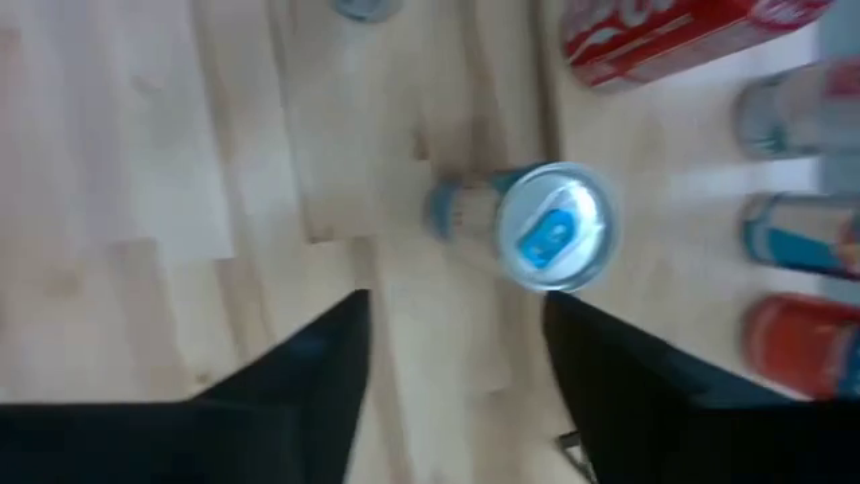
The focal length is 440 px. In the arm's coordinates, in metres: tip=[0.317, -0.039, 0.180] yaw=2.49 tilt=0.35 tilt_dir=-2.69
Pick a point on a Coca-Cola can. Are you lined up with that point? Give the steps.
Coca-Cola can: at (637, 41)
Spot straight below the gripper: (399, 252)
Gap right in the picture ~ 0.099 m
Gap up in the picture ~ 0.104 m
Picture right, in the arm's axes = (cos(yaw), sin(yaw)) = (cos(2.49), sin(2.49)) = (-0.795, 0.606)
Picture up, in the arm's axes = (-sin(yaw), cos(yaw)) = (-0.606, -0.795)
Move = gap right * picture right + gap up * picture up = 0.099 * (-0.795, 0.606) + 0.104 * (-0.606, -0.795) = (-0.142, -0.023) m
New position = tip + move = (0.317, -0.039) + (-0.142, -0.023) = (0.175, -0.062) m
Length of the move = sqrt((-0.142)**2 + (-0.023)**2) = 0.144 m
Lined up (within 0.02 m)? 0.144 >= 0.02, so no
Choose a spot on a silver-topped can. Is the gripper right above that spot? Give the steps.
Silver-topped can: at (524, 219)
Spot straight below the gripper: (399, 252)
Gap right in the picture ~ 0.037 m
Gap up in the picture ~ 0.023 m
Picture right, in the arm's axes = (cos(yaw), sin(yaw)) = (cos(2.49), sin(2.49)) = (-0.795, 0.606)
Picture up, in the arm's axes = (-sin(yaw), cos(yaw)) = (-0.606, -0.795)
Move = gap right * picture right + gap up * picture up = 0.037 * (-0.795, 0.606) + 0.023 * (-0.606, -0.795) = (-0.043, 0.004) m
New position = tip + move = (0.317, -0.039) + (-0.043, 0.004) = (0.274, -0.035) m
Length of the move = sqrt((-0.043)**2 + 0.004**2) = 0.043 m
Lined up (within 0.02 m)? 0.043 >= 0.02, so no
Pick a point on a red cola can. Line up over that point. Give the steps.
Red cola can: at (801, 330)
Spot straight below the gripper: (399, 252)
Gap right in the picture ~ 0.241 m
Gap up in the picture ~ -0.046 m
Picture right, in the arm's axes = (cos(yaw), sin(yaw)) = (cos(2.49), sin(2.49)) = (-0.795, 0.606)
Picture up, in the arm's axes = (-sin(yaw), cos(yaw)) = (-0.606, -0.795)
Move = gap right * picture right + gap up * picture up = 0.241 * (-0.795, 0.606) + (-0.046) * (-0.606, -0.795) = (-0.164, 0.183) m
New position = tip + move = (0.317, -0.039) + (-0.164, 0.183) = (0.153, 0.144) m
Length of the move = sqrt((-0.164)**2 + 0.183**2) = 0.246 m
Already lined up (within 0.02 m)? 0.246 >= 0.02, so no
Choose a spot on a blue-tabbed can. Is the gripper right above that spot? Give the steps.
Blue-tabbed can: at (798, 227)
Spot straight below the gripper: (399, 252)
Gap right in the picture ~ 0.233 m
Gap up in the picture ~ 0.017 m
Picture right, in the arm's axes = (cos(yaw), sin(yaw)) = (cos(2.49), sin(2.49)) = (-0.795, 0.606)
Picture up, in the arm's axes = (-sin(yaw), cos(yaw)) = (-0.606, -0.795)
Move = gap right * picture right + gap up * picture up = 0.233 * (-0.795, 0.606) + 0.017 * (-0.606, -0.795) = (-0.196, 0.128) m
New position = tip + move = (0.317, -0.039) + (-0.196, 0.128) = (0.121, 0.089) m
Length of the move = sqrt((-0.196)**2 + 0.128**2) = 0.234 m
Lined up (within 0.02 m)? 0.234 >= 0.02, so no
